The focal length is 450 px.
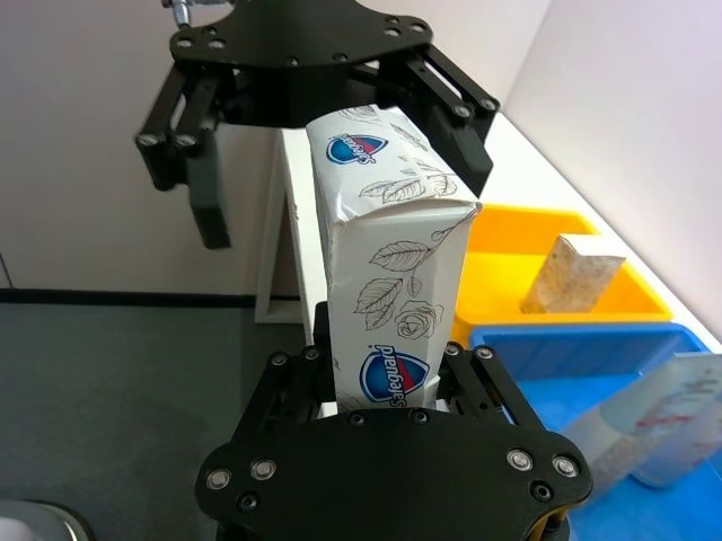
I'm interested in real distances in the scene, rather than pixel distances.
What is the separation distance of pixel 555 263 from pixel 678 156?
0.290m

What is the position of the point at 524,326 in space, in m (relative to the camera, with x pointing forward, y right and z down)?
(0.384, 0.140, 0.050)

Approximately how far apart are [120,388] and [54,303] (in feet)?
1.165

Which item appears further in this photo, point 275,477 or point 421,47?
point 421,47

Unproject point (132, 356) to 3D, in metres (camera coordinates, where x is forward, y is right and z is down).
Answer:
(1.099, -0.575, 0.221)

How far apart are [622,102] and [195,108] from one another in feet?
2.406

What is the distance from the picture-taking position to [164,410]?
1.010 metres

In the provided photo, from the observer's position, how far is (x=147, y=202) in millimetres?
1028

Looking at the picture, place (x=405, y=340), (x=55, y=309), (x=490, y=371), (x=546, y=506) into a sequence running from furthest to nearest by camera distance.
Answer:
(x=55, y=309)
(x=490, y=371)
(x=405, y=340)
(x=546, y=506)

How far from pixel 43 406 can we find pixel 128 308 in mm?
312

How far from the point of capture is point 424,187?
0.102m

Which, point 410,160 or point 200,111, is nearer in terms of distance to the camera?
point 410,160

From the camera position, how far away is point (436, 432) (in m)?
0.116

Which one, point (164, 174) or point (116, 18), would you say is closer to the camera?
point (164, 174)

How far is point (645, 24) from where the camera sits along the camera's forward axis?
646mm

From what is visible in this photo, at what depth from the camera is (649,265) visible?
2.079ft

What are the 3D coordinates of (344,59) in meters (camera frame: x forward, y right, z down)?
(0.155, -0.006, -0.073)

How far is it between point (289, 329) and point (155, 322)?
35.8 centimetres

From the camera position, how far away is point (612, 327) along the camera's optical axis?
1.337 ft

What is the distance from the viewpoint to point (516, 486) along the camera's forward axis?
0.102 meters

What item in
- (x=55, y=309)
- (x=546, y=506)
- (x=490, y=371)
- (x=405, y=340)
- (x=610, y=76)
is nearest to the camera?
(x=546, y=506)

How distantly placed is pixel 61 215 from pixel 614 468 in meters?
1.157

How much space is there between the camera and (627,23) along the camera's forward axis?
67.8 centimetres
